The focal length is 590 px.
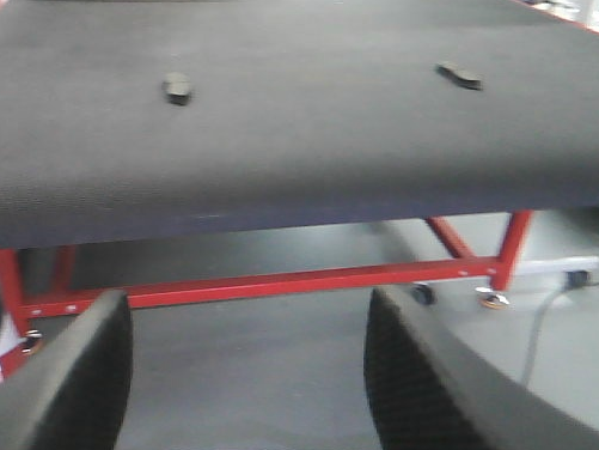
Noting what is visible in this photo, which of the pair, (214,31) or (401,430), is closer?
(401,430)

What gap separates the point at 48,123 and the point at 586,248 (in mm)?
1855

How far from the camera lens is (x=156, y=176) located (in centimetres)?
65.5

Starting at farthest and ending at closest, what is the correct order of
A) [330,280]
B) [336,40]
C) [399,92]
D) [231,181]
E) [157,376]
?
[330,280]
[157,376]
[336,40]
[399,92]
[231,181]

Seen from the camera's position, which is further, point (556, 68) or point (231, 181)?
point (556, 68)

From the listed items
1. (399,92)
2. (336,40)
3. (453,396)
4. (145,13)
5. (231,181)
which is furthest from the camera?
(145,13)

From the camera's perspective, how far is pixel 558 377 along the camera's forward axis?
1574 mm

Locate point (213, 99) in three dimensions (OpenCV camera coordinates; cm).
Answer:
(-12.4, -18.1, 83.8)

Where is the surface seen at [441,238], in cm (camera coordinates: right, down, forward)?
(43.3, 4.0, 185.8)

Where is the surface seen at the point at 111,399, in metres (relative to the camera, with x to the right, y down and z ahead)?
(-0.032, 0.030, 0.102)

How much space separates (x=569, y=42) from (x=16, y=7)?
1.15 m

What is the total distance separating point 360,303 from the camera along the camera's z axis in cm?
169.9

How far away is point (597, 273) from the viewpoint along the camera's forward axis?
6.419 ft

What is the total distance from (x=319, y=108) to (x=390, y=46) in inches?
14.10

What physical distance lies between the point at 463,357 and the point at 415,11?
55.01 inches

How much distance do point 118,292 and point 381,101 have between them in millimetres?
795

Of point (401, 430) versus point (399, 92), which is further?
point (399, 92)

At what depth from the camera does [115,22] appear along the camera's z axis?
1.18 metres

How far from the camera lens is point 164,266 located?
5.612 feet

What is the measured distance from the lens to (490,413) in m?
0.08

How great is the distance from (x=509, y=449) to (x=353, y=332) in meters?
1.55

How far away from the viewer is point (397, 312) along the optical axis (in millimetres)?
108

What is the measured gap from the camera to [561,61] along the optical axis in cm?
107.2
